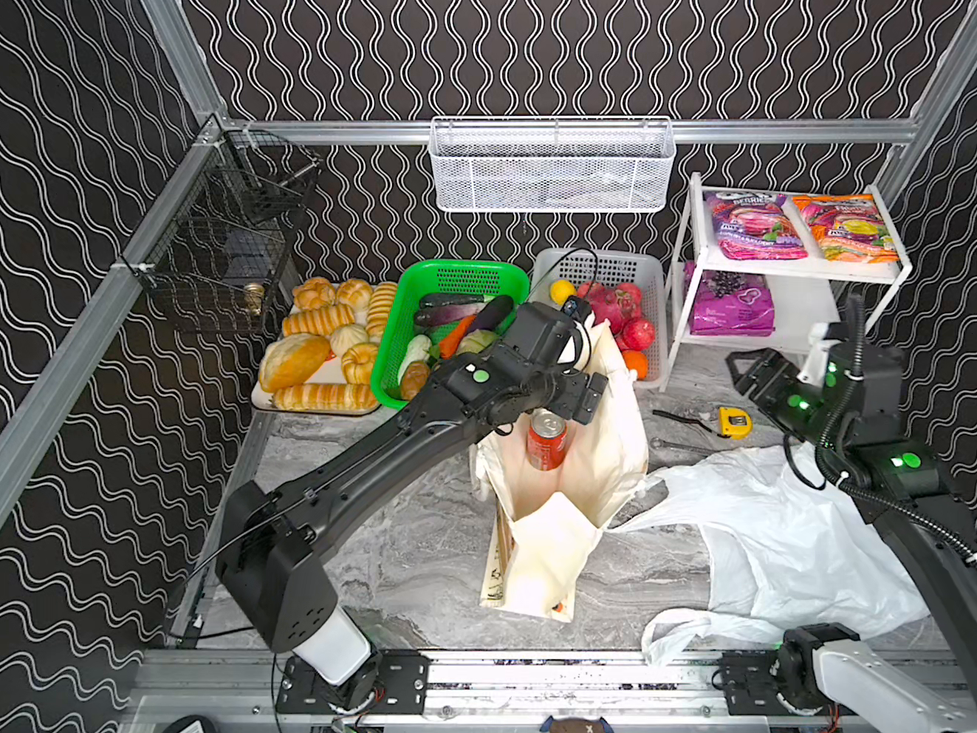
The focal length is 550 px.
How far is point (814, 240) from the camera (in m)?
0.835
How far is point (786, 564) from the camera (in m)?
0.861
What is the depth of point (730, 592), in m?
0.839
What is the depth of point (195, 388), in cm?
90.1
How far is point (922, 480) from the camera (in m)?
0.504
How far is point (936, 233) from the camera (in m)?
0.914
